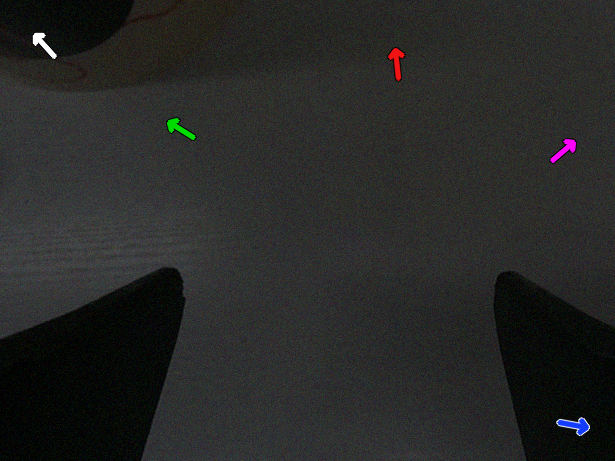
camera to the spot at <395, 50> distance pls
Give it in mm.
288 mm.

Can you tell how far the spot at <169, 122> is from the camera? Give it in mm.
293 mm.

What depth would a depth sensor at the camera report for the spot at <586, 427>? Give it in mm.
87 mm.

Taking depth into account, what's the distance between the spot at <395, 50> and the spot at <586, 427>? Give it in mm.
240 mm.

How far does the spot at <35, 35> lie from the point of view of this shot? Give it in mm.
226 mm.

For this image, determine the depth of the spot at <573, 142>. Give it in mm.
280 mm.

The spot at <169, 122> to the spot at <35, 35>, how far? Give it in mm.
80 mm.

